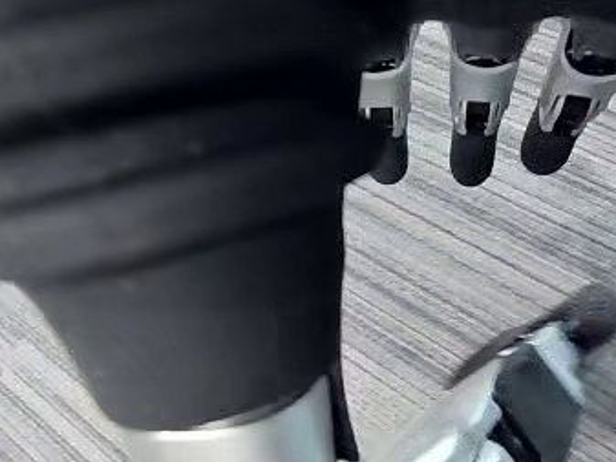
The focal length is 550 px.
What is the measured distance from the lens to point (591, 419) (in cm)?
50.3

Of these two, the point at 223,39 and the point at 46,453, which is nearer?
the point at 223,39

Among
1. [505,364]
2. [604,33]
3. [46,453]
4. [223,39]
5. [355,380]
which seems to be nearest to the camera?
[223,39]

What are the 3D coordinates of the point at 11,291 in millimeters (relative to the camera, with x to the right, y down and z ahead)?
(-459, 99, 928)

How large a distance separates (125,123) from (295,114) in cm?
1.3

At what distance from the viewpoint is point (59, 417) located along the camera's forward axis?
2.666ft

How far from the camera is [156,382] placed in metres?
0.053

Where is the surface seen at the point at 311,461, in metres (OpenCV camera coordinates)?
(0.000, 0.026, 0.059)

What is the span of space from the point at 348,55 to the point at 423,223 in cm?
61.6

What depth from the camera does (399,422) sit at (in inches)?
23.23

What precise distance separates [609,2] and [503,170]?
58.7cm

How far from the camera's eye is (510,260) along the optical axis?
1.938 ft

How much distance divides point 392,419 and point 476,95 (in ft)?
1.615

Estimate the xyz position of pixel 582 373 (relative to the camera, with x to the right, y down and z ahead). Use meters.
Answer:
(0.279, 0.143, 0.520)

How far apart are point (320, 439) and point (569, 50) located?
0.107 metres

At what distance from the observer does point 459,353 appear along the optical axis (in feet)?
1.914

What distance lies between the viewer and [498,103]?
183 millimetres

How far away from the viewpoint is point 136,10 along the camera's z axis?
0.138ft

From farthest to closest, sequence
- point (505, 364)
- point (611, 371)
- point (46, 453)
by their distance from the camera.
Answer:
1. point (46, 453)
2. point (611, 371)
3. point (505, 364)

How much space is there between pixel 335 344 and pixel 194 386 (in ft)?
0.052

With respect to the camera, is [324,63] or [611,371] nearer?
[324,63]

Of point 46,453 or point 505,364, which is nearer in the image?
point 505,364

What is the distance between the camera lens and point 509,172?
2.041ft
